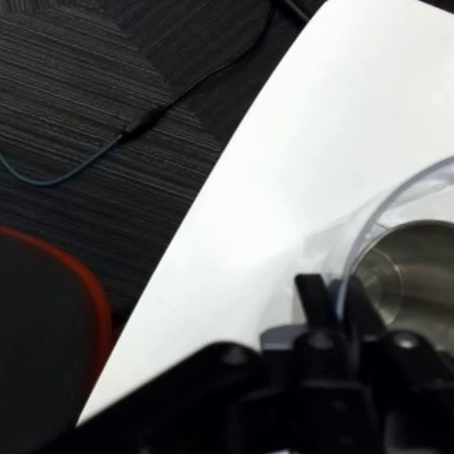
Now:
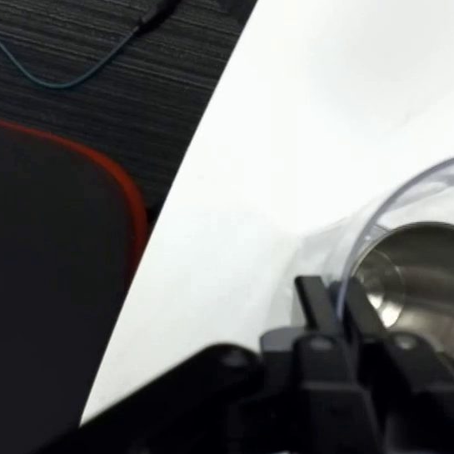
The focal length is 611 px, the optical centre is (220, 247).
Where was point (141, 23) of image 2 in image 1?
[124, 132]
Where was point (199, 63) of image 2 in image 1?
[177, 173]
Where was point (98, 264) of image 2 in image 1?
[59, 364]
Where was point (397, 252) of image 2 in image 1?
moved
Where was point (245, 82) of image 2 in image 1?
[208, 218]
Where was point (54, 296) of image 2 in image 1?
[11, 394]
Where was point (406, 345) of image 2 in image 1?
on the gripper
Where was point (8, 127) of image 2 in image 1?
out of view
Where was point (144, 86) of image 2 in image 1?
[122, 189]
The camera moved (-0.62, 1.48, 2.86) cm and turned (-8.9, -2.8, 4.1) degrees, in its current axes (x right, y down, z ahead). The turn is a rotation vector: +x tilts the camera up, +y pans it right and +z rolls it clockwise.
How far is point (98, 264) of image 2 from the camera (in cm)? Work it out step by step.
Same point in image 1: (59, 364)
Lens distortion: small
Without the rotation = (59, 364) rotated by (8.9, 2.8, -4.1) degrees = (98, 277)
Parallax in y = 277 - 264 = 13 px
Pixels from centre = 277 - 247 = 30 px
Depth = (focal length · move down - pixels from centre · move ahead) / parallax = (611 · 1.48 - 30 · 2.86) / 13 = (904.28 - 85.8) / 13 = 818.48 / 13 = 63.0 cm
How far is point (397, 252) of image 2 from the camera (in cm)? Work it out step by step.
Same point in image 1: it moved, so can't triangulate
Depth ≈ 22.3 cm
